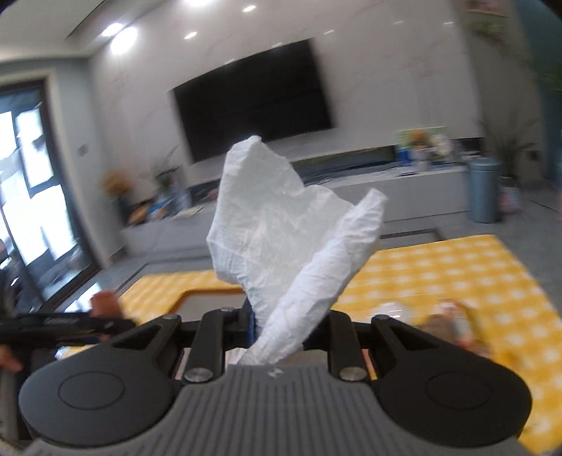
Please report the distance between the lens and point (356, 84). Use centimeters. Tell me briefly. Looking through the camera, point (356, 84) is about 161.7 centimeters away.
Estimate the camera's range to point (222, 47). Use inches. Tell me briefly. From the viewpoint of this photo, point (222, 47) is 67.1 inches away.
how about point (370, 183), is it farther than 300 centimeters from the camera no
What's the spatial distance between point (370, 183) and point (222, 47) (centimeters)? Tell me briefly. A string stretched from point (370, 183) to point (222, 47) would measure 159.7 centimeters.
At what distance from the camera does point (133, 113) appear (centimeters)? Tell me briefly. In camera coordinates, point (133, 113) has a depth of 214.7 centimeters.
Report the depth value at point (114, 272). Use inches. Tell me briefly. Point (114, 272) has a depth from the camera of 91.1 inches.
